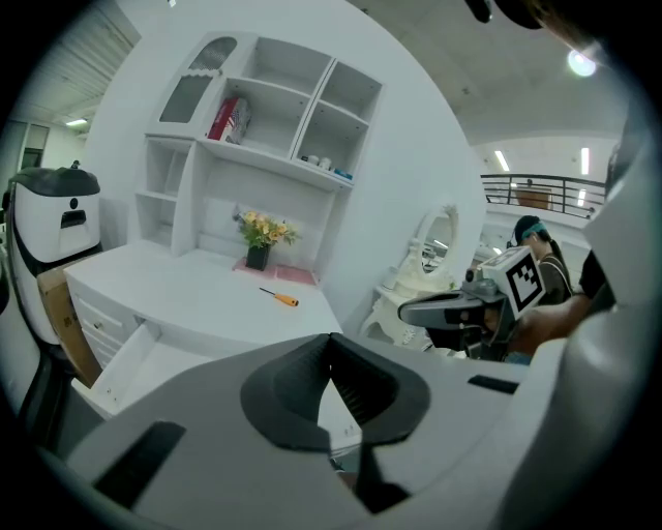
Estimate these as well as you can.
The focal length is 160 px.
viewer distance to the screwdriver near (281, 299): 561 mm.
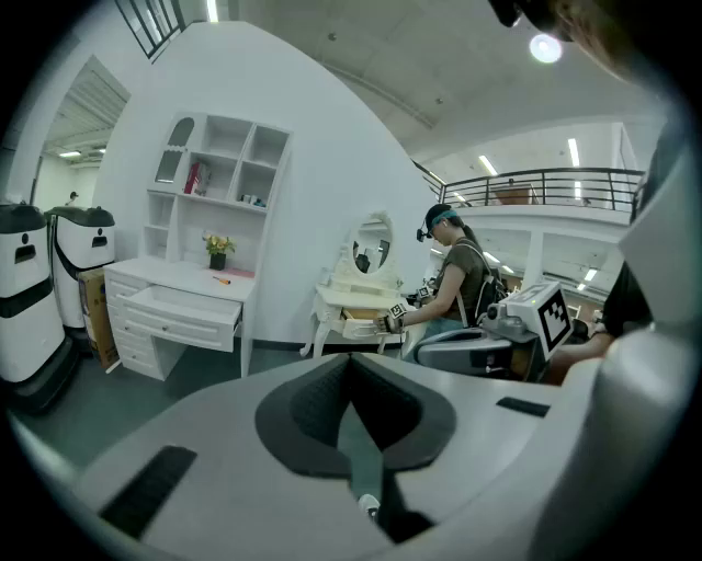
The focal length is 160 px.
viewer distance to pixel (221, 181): 1053 mm.
